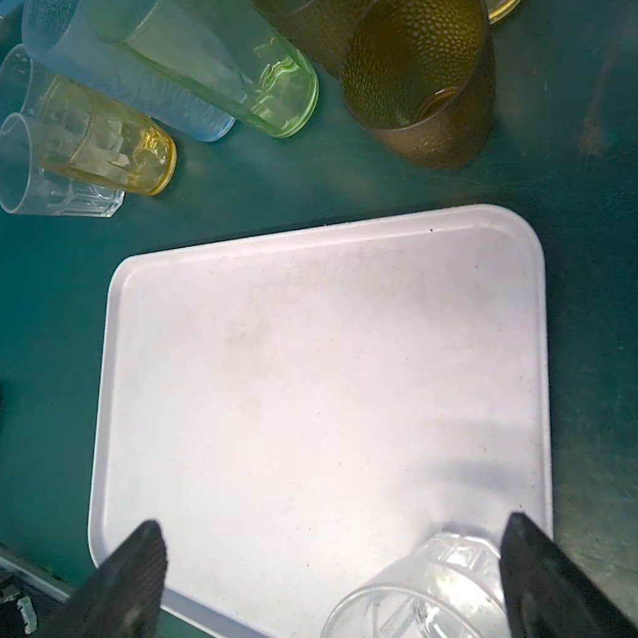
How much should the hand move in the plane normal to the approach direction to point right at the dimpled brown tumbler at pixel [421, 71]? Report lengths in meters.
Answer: right: 0.061 meters, up: 0.090 meters
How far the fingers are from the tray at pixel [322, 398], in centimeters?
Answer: 19.2 centimeters
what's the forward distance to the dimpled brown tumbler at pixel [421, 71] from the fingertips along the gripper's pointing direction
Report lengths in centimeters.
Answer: 21.5 centimeters
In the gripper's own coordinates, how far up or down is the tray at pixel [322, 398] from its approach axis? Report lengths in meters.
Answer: down: 0.095 meters
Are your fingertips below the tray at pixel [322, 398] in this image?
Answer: yes
